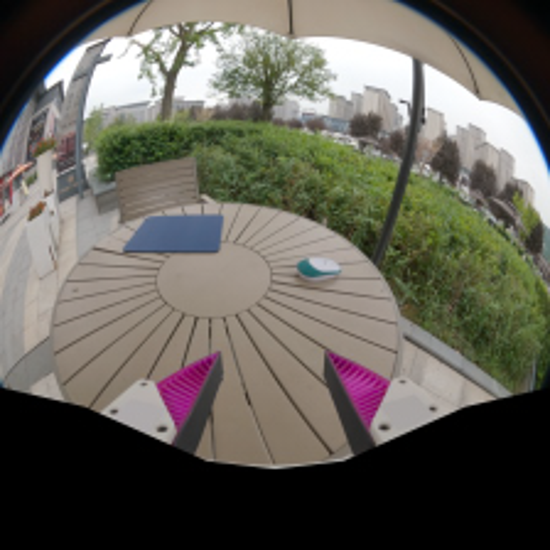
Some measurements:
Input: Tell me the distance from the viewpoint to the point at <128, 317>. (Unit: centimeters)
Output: 29.6
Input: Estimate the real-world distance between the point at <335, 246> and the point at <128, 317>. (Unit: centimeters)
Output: 51.6
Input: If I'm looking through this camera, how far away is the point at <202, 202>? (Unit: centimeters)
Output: 109.3
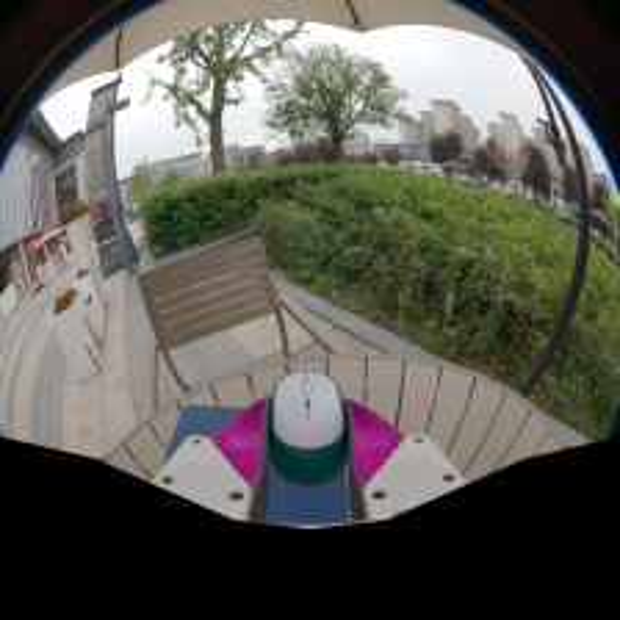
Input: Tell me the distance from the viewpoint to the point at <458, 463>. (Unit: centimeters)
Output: 22.2
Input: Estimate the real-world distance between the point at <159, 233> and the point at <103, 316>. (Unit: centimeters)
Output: 123.0
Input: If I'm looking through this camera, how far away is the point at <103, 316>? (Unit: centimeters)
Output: 203.9
